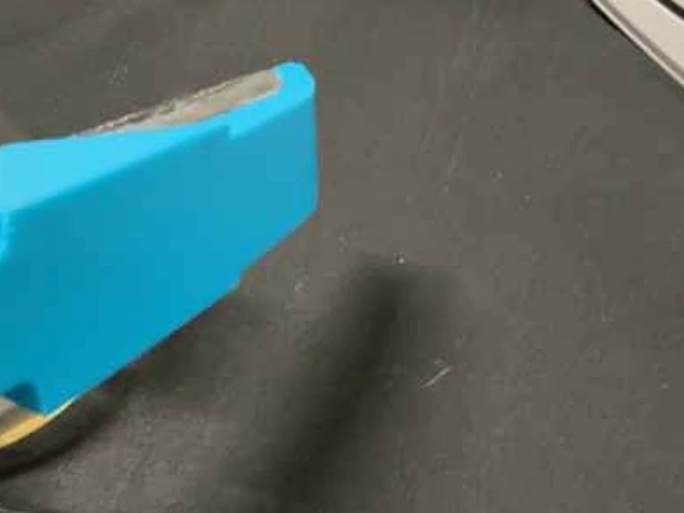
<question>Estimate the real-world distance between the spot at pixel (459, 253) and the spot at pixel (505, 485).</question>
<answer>3 inches.</answer>
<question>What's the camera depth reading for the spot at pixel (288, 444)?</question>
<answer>8 inches.</answer>
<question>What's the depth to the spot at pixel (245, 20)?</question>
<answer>13 inches.</answer>
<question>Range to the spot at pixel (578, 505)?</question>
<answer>8 inches.</answer>
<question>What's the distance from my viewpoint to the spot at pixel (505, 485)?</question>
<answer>8 inches.</answer>
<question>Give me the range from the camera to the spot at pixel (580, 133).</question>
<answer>12 inches.</answer>
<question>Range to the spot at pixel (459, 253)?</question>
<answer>10 inches.</answer>
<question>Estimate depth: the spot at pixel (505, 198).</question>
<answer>11 inches.</answer>
